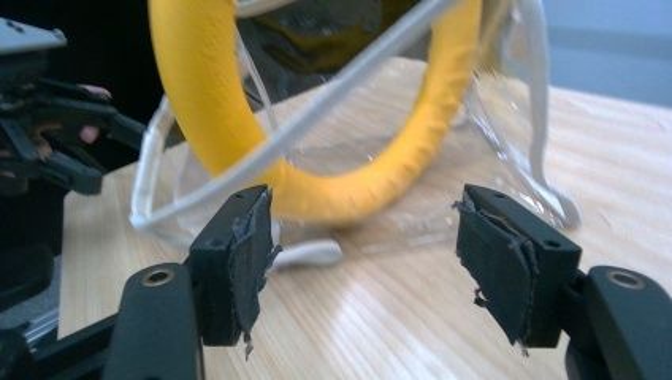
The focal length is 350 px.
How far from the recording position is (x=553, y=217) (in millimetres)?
271

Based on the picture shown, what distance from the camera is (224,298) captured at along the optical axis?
0.073 m

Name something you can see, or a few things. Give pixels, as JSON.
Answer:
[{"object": "yellow ring", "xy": [214, 102]}]

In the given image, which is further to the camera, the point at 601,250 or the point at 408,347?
the point at 601,250

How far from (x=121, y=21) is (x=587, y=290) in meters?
1.173

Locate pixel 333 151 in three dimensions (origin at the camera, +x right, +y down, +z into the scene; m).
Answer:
(-0.002, -0.046, 0.416)

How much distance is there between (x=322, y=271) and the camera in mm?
275

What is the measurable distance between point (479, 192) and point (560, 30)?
166.9cm

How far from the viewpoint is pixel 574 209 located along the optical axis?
0.840 feet

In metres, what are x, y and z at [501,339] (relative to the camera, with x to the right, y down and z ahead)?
(0.100, 0.090, 0.206)

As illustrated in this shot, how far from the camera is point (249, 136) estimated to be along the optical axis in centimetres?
19.4

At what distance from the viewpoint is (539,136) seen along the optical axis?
215mm

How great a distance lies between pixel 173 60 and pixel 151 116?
1.059 m

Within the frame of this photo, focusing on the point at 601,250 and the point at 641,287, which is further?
the point at 601,250

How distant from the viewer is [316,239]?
0.988 feet

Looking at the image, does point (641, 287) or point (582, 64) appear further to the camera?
point (582, 64)

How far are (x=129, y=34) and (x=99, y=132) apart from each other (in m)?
0.794

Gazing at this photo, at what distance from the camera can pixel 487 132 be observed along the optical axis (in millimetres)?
372
